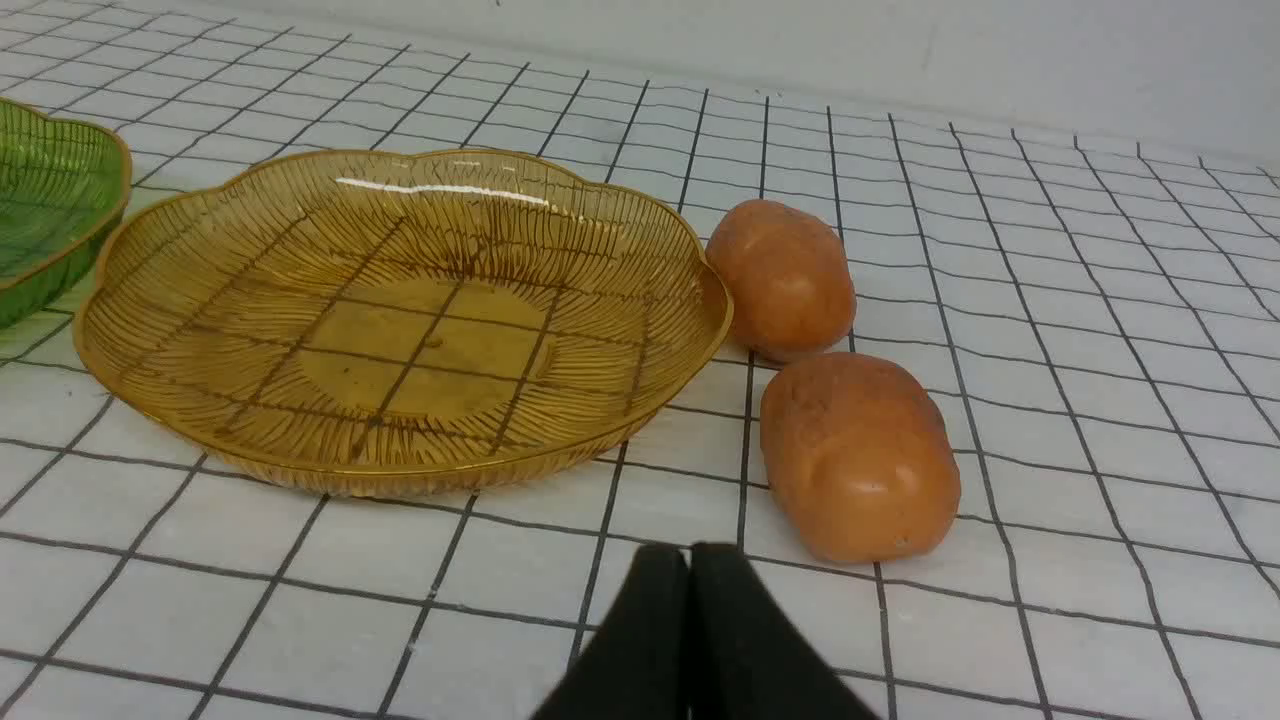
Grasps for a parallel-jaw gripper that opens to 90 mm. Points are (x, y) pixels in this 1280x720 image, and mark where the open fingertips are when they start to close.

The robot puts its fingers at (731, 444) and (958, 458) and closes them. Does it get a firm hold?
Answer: Yes

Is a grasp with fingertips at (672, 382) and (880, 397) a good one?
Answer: No

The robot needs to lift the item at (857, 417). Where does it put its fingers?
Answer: [[735, 459], [965, 468]]

